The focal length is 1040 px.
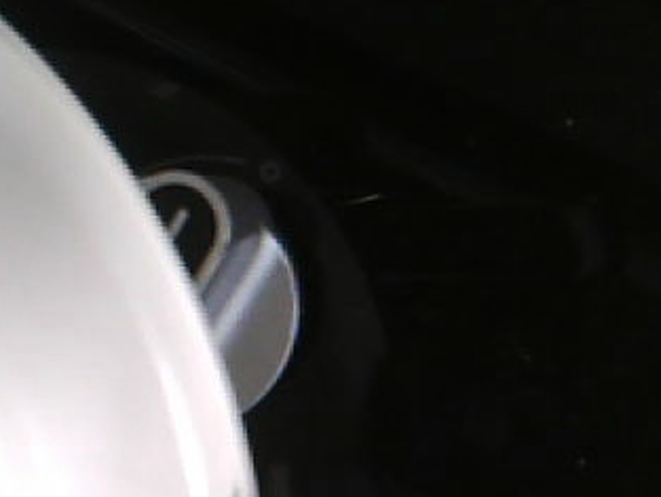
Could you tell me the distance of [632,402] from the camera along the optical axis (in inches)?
6.69

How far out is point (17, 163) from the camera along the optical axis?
0.136 meters

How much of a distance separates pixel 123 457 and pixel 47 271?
2.7 centimetres

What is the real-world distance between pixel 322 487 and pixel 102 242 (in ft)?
0.219

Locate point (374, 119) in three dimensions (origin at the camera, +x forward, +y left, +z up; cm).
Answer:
(17.4, -0.7, 2.1)

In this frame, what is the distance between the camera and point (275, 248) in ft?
0.520

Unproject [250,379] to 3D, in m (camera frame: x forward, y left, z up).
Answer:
(0.161, 0.012, -0.020)

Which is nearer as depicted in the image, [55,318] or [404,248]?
[55,318]

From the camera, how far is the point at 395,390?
0.175 meters

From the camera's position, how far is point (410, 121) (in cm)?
17.3

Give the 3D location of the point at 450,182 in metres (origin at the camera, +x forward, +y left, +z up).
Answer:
(0.173, -0.019, 0.011)

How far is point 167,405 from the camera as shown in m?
0.129

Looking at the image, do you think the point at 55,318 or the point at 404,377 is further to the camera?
the point at 404,377

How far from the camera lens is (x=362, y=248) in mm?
175

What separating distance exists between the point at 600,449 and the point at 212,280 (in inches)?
2.82

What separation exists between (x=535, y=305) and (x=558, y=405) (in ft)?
0.054

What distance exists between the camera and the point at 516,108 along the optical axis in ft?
0.564

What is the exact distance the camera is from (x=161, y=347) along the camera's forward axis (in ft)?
0.425

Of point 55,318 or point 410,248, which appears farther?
point 410,248

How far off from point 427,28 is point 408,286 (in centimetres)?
4.2

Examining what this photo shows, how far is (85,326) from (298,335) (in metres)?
0.045
